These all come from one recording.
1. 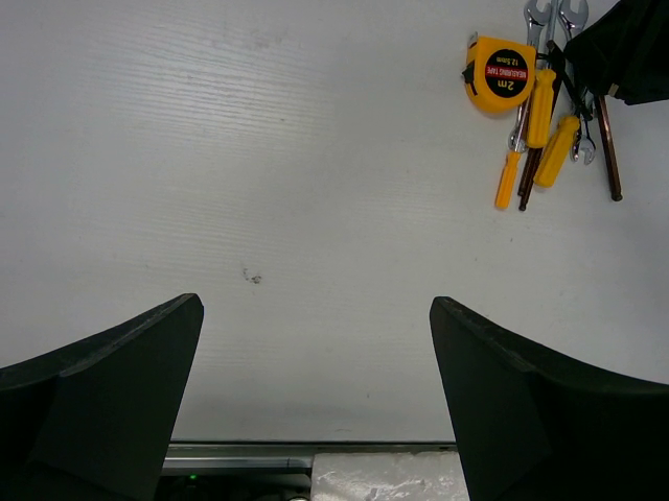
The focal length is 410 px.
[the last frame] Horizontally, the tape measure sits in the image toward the right.
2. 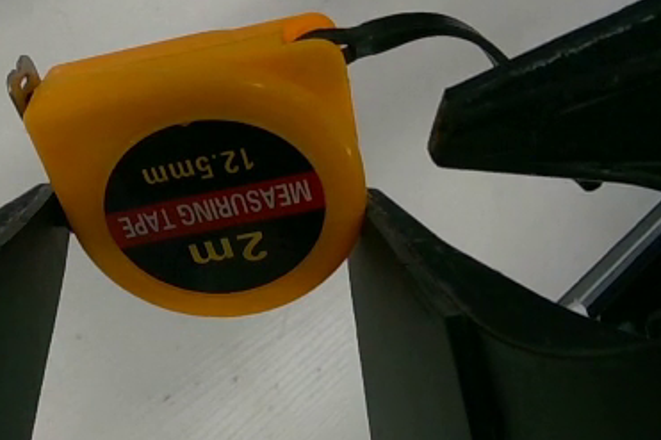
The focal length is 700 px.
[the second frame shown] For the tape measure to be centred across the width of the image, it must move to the right.
